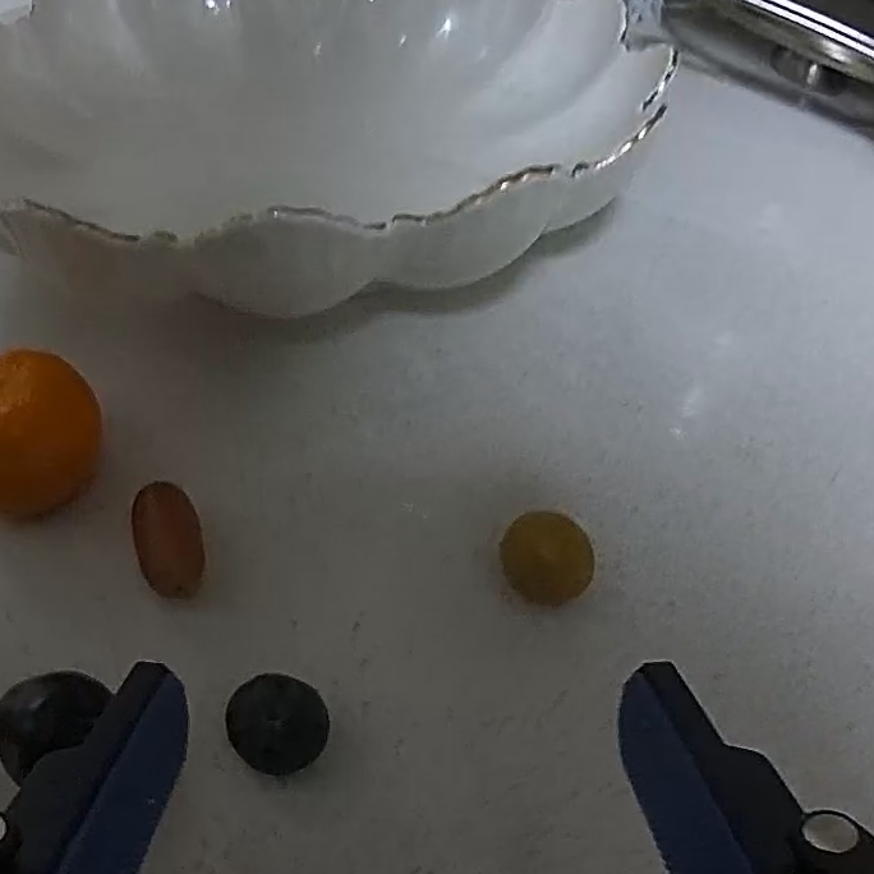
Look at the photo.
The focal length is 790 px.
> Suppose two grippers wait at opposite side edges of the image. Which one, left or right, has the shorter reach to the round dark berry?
left
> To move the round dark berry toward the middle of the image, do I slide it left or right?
right
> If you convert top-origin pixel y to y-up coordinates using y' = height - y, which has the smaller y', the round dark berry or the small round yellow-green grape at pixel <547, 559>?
the round dark berry
